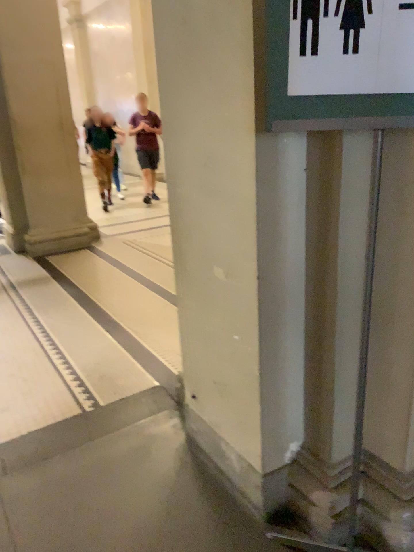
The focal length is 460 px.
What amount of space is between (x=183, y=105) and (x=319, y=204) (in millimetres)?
580

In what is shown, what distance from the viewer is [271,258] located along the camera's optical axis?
4.80ft

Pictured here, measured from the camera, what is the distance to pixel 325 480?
1618 mm

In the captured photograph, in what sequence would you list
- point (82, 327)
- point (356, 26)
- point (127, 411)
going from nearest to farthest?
point (356, 26), point (127, 411), point (82, 327)

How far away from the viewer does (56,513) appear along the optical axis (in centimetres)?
183

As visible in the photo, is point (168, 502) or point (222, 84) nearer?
point (222, 84)

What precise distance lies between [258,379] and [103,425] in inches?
43.7

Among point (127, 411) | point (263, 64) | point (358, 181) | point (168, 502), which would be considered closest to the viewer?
point (263, 64)

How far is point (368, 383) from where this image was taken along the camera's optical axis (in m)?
1.57

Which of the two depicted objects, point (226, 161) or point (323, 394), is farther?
point (323, 394)

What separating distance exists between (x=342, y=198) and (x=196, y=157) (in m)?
0.52

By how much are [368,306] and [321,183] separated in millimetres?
421

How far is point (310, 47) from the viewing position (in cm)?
100

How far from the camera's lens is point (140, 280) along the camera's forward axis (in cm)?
433

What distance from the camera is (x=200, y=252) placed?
1.69 m

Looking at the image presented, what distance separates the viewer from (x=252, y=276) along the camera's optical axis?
146cm

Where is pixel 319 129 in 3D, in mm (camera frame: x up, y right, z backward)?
(341, 262, -1085)

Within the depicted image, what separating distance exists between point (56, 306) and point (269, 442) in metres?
2.63

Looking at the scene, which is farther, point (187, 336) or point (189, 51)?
point (187, 336)

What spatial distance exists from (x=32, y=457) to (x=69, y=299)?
1.93 metres

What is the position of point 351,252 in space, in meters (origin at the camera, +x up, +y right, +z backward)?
(0.07, 0.44, -1.41)

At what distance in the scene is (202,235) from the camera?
1654 mm

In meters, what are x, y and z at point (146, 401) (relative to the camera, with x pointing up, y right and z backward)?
(-0.69, -0.33, -2.50)
